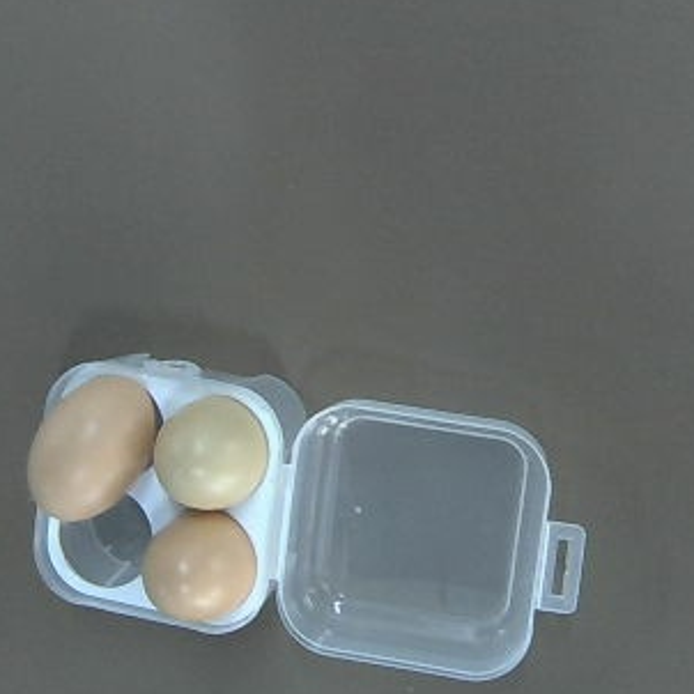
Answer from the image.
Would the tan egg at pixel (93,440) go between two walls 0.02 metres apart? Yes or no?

No.

